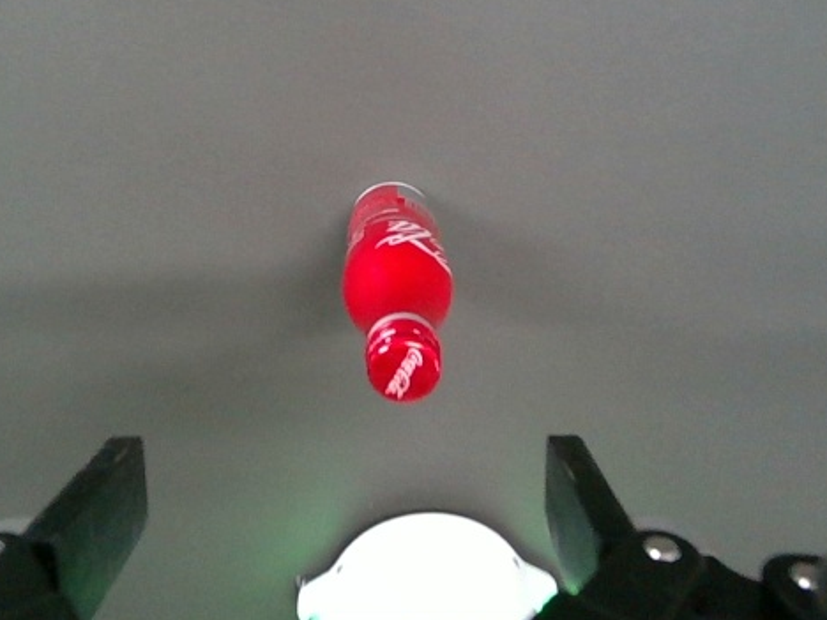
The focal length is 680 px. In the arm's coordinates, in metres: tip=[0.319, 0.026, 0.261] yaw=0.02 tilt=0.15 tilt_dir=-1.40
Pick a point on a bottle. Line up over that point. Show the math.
Bottle: pixel (398, 274)
Spot straight below the gripper: (356, 183)
Gap right in the image ≈ 0.020 m
Gap up in the image ≈ -0.010 m
Image right, in the arm's axes = (cos(yaw), sin(yaw)) = (cos(0.02), sin(0.02)) = (1.000, 0.020)
Image up, in the arm's axes = (-sin(yaw), cos(yaw)) = (-0.020, 1.000)
Move = gap right × image right + gap up × image up = 0.020 × (1.000, 0.020) + (-0.010) × (-0.020, 1.000) = (0.020, -0.010) m
New position = tip + move = (0.319, 0.026) + (0.020, -0.010) = (0.339, 0.016) m
Length of the move = √(0.020² + (-0.010)²) = 0.022 m
Already lined up (within 0.02 m)? 0.022 ≥ 0.02, so no
